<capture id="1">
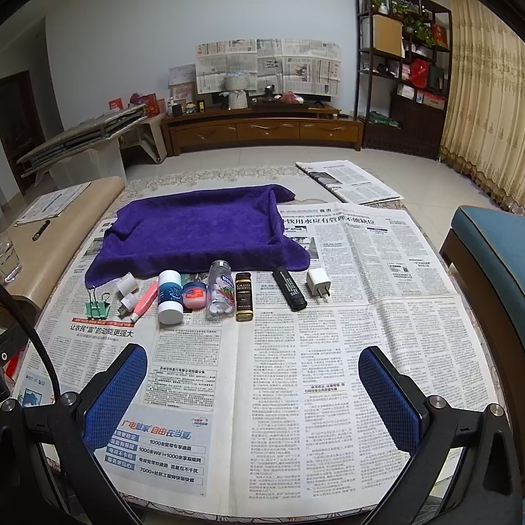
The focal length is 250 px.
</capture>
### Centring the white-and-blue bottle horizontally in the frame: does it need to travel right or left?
right

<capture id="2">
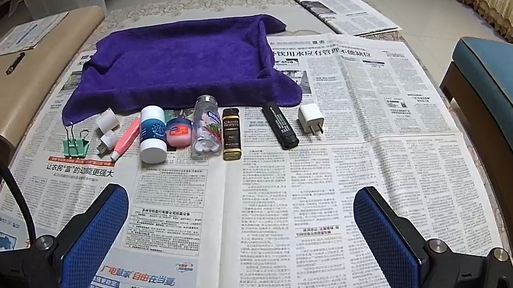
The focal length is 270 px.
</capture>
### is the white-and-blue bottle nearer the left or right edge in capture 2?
left

